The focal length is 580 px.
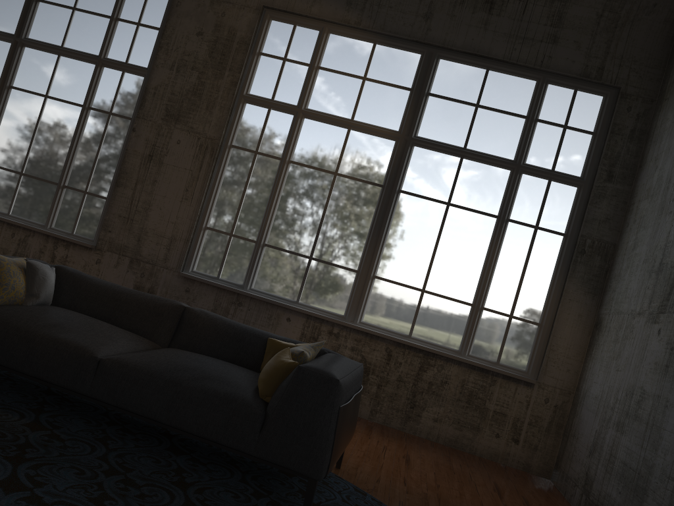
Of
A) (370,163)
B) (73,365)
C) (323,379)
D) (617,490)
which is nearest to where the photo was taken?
(323,379)

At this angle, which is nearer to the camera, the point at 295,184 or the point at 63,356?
the point at 63,356

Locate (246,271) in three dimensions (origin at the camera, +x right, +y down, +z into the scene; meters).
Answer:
(-1.08, 0.00, 6.93)

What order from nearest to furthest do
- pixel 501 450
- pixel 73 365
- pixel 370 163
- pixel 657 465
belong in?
pixel 73 365 < pixel 657 465 < pixel 501 450 < pixel 370 163

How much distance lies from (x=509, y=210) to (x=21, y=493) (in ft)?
17.9

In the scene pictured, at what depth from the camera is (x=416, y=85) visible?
6.79m

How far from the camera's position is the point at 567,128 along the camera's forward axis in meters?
6.56

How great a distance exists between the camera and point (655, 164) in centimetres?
584

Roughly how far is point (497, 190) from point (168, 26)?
449 cm

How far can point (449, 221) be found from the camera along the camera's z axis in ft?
21.9

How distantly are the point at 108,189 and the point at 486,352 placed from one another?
494 cm

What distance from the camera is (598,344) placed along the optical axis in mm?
5982

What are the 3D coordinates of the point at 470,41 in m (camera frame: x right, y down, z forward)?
(1.53, -2.65, 6.71)

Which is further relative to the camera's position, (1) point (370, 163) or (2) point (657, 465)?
(1) point (370, 163)

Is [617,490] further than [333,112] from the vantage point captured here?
No

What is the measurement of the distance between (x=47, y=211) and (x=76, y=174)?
59 centimetres

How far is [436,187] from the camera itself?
671 cm

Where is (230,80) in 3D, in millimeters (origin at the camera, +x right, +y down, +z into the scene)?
(-1294, -2310, 7059)

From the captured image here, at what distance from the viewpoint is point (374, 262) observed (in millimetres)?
6704

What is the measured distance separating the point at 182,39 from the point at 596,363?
6.02 metres

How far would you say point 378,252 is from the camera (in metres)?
6.71

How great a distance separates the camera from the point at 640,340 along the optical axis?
4.95 meters

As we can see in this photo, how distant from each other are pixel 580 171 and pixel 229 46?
4384 millimetres
